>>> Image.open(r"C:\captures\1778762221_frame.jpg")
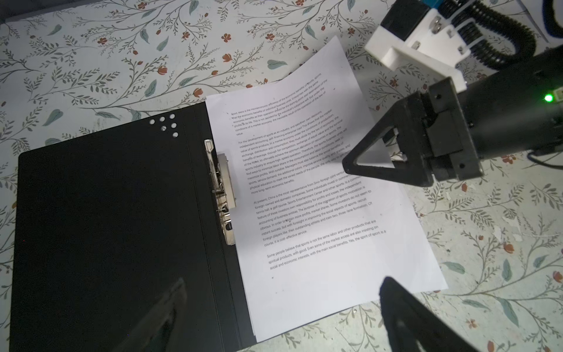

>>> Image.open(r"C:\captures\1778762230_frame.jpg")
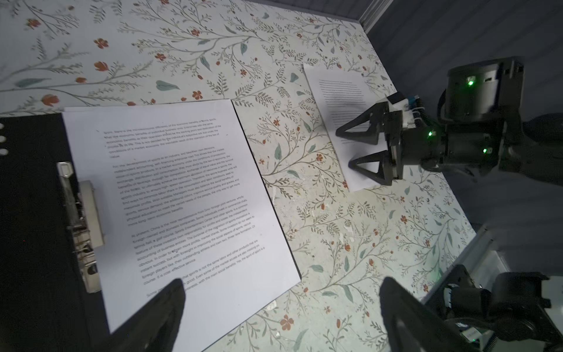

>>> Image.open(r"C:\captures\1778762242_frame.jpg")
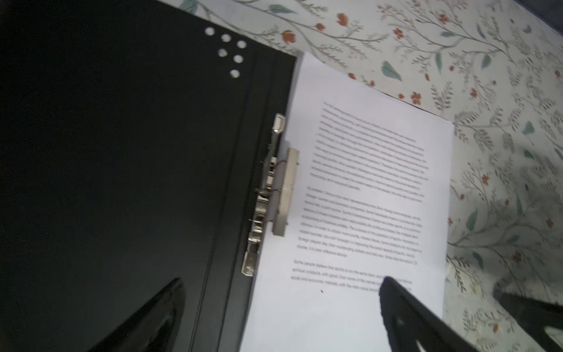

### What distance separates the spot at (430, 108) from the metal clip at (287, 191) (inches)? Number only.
8.9

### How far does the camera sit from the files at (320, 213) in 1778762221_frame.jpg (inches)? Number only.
10.0

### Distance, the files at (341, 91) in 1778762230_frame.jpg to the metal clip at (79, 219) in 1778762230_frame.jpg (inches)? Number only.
20.8

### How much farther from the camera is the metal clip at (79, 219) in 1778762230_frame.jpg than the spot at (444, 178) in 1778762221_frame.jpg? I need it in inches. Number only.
2.1

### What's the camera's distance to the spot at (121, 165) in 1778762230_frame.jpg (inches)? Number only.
9.6

